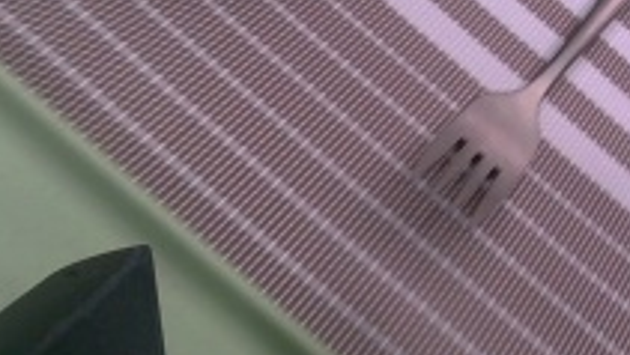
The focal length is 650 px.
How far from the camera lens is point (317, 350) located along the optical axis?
128 millimetres

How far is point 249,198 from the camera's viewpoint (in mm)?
152

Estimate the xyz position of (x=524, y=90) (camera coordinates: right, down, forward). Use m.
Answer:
(0.058, -0.024, 0.175)

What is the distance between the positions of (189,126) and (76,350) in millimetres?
89

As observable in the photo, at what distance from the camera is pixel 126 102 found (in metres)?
0.16

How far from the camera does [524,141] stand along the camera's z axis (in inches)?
6.68

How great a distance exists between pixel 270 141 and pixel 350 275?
0.123 feet

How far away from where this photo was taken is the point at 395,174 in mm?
161

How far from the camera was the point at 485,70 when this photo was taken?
0.18m

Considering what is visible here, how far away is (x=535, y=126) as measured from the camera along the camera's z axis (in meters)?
0.17

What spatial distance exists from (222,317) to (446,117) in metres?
0.08

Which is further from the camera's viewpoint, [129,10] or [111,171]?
[129,10]

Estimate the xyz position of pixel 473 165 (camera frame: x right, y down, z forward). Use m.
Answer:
(0.041, -0.003, 0.165)

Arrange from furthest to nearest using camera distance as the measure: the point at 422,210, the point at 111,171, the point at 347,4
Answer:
the point at 347,4 > the point at 422,210 > the point at 111,171

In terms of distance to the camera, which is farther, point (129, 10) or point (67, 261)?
point (129, 10)

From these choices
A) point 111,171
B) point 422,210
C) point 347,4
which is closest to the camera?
point 111,171

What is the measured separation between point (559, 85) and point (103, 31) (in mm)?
120

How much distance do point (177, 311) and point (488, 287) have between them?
72 millimetres

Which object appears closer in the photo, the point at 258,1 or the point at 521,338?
the point at 521,338

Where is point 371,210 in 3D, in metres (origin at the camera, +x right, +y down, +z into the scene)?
(0.014, 0.008, 0.156)

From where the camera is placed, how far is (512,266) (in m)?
0.16

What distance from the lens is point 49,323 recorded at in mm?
72

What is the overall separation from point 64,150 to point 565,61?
0.427 feet
